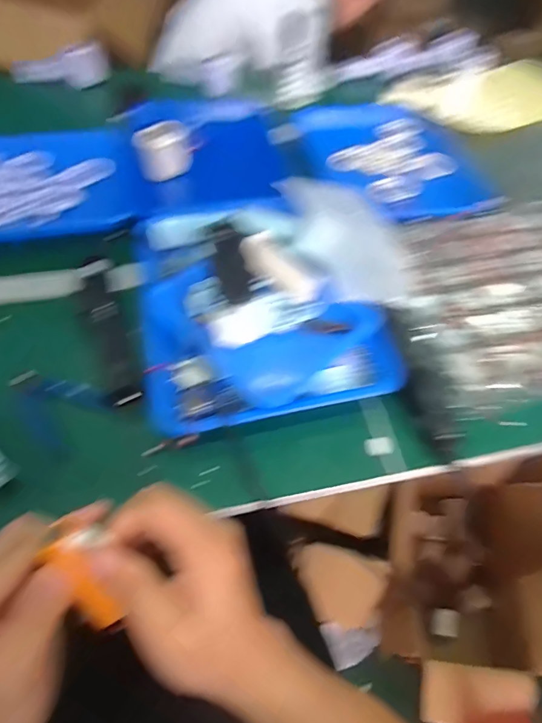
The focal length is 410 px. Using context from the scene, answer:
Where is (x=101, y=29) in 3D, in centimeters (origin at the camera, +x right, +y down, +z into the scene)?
(-53.3, -104.4, 132.9)

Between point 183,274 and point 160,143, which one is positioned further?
point 160,143

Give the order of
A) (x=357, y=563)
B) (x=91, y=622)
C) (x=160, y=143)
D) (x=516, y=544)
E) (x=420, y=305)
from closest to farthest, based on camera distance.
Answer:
(x=91, y=622), (x=420, y=305), (x=160, y=143), (x=357, y=563), (x=516, y=544)

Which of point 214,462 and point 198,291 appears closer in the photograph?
point 214,462

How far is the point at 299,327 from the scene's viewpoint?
470 mm

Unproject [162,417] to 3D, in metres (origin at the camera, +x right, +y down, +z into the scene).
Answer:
(-0.107, 0.056, 0.411)

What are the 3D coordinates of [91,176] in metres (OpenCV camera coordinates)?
(-0.284, -0.293, 0.668)

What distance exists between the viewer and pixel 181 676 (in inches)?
8.99

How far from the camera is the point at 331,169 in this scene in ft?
2.28

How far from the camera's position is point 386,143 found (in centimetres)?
73.6

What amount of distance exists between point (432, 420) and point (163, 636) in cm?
31.5

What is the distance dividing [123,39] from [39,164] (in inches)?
41.94

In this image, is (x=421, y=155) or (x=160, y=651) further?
(x=421, y=155)

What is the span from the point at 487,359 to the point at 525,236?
0.23 meters

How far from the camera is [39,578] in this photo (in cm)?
22.8

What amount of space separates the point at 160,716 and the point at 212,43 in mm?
1330

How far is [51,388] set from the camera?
428 mm

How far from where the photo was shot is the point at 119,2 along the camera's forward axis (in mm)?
1345

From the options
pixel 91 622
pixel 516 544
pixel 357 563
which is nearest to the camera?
pixel 91 622

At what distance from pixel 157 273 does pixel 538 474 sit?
95.9 centimetres

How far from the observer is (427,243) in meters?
0.55

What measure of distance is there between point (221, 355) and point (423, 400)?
22.3cm

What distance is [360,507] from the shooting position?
2.318 feet
